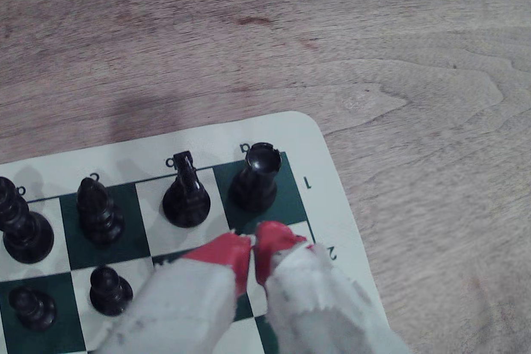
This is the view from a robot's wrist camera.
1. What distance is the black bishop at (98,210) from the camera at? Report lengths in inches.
About 8 inches.
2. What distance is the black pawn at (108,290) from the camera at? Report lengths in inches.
About 8 inches.
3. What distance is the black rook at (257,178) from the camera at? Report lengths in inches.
About 9 inches.
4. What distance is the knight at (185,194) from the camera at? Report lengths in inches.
About 9 inches.
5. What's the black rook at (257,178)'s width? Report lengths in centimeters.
roughly 2 centimeters
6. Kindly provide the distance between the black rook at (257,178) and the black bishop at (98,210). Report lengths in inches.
Just about 3 inches.
